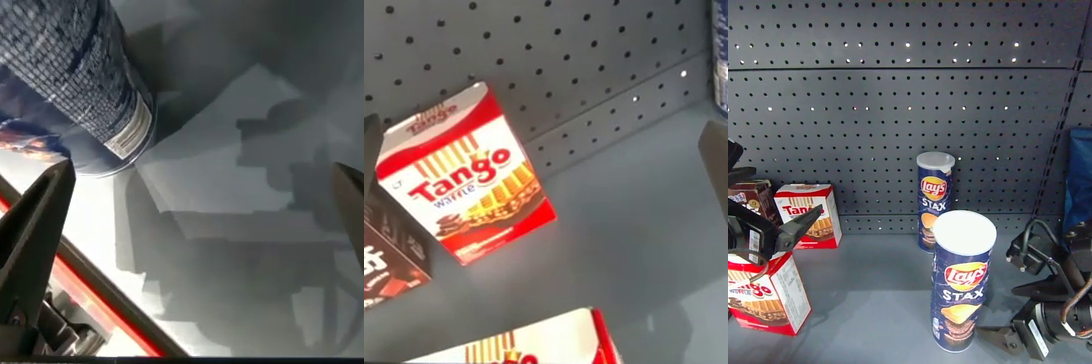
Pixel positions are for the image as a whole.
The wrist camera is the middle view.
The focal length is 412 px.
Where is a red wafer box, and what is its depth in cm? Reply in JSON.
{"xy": [465, 182], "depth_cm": 30.7}
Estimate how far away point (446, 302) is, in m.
0.356
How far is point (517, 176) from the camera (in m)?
0.322
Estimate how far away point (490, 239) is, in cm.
35.9
